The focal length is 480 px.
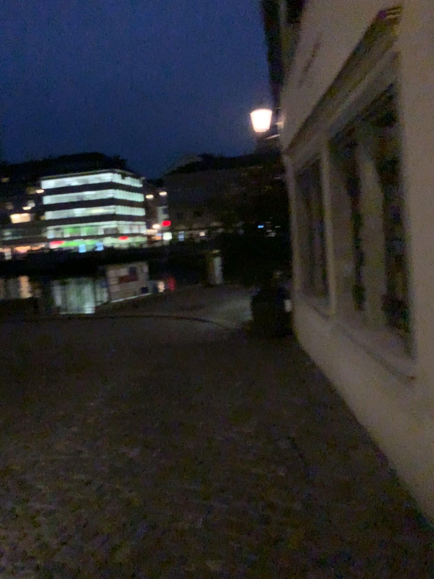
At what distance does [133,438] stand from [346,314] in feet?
7.26

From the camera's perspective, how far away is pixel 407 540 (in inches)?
84.5

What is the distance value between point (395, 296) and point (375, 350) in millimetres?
377

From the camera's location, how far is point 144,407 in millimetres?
4234

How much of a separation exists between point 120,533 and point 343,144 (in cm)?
315

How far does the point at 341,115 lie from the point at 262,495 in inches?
103

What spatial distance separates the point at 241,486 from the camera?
108 inches

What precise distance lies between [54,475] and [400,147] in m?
2.88

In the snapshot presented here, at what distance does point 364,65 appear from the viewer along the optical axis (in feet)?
9.45

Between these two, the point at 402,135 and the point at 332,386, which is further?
the point at 332,386

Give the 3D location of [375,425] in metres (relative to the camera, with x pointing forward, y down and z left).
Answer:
(3.27, 0.96, -1.08)

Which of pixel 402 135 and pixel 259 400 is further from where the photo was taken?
pixel 259 400

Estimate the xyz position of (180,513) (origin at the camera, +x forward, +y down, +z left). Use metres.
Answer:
(2.49, 1.18, 0.18)

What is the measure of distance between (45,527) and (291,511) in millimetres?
1249

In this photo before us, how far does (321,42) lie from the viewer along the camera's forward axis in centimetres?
411

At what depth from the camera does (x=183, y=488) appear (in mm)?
2744

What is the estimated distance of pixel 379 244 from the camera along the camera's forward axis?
348 centimetres

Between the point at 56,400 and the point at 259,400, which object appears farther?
the point at 56,400

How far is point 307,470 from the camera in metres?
2.89

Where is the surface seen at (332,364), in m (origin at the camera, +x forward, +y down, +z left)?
(4.76, 0.80, -1.14)

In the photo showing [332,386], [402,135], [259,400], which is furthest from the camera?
[332,386]

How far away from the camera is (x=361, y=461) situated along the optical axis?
2.96 metres

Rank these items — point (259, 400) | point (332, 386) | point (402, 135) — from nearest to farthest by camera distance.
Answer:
1. point (402, 135)
2. point (259, 400)
3. point (332, 386)
